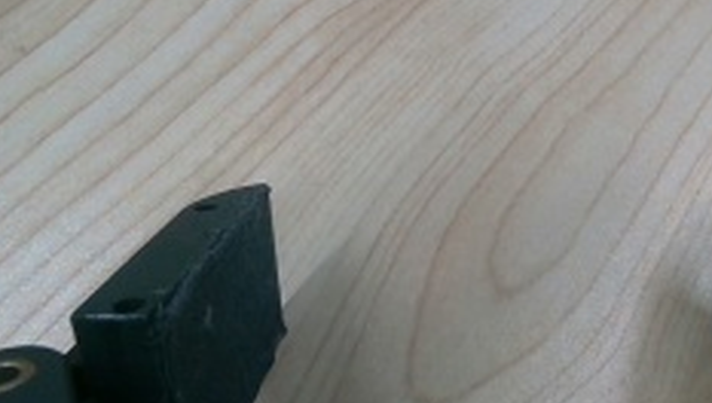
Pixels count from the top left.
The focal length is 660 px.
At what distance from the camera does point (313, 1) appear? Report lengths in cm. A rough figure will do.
Around 14 cm.
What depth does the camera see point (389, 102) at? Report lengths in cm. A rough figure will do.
Around 12 cm.
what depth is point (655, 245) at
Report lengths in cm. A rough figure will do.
Around 10 cm.
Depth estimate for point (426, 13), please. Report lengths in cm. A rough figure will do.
Around 13 cm.
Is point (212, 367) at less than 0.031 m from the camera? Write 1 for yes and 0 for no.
0
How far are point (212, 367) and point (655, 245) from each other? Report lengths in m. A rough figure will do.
Around 0.07 m.
